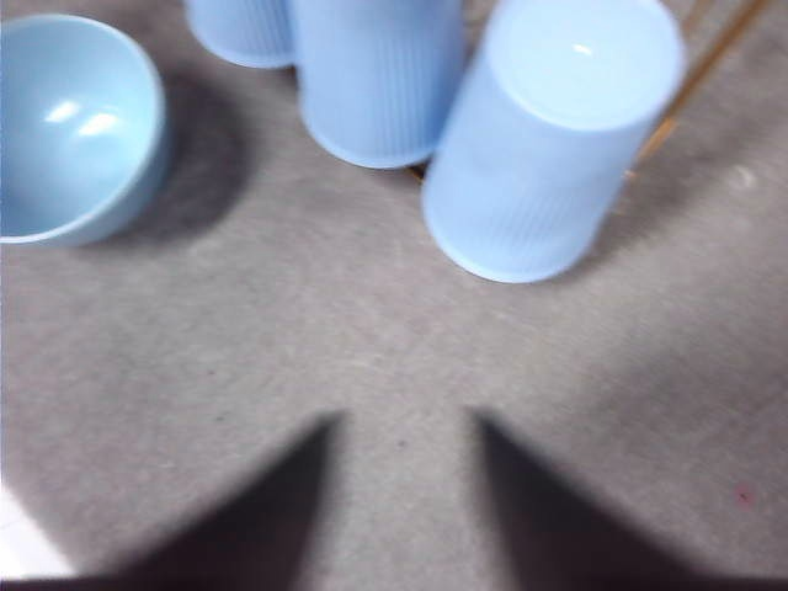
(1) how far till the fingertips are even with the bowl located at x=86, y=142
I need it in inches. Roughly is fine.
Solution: The bowl located at x=86, y=142 is 9 in ahead.
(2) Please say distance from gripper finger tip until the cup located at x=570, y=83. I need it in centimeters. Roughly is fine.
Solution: Distance is 11 cm.
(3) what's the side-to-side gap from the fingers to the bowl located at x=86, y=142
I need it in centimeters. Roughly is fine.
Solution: It's 18 cm to the left.
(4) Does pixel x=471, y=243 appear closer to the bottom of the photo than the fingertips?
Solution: No.
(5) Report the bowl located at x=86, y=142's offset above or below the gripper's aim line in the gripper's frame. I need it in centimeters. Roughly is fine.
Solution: Go 4 cm up.
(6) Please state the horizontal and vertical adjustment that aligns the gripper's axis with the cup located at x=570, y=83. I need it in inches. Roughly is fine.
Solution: Shift 2 in to the right and 3 in up.
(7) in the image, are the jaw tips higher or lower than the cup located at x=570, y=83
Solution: In the image, the jaw tips appear lower than the cup located at x=570, y=83.
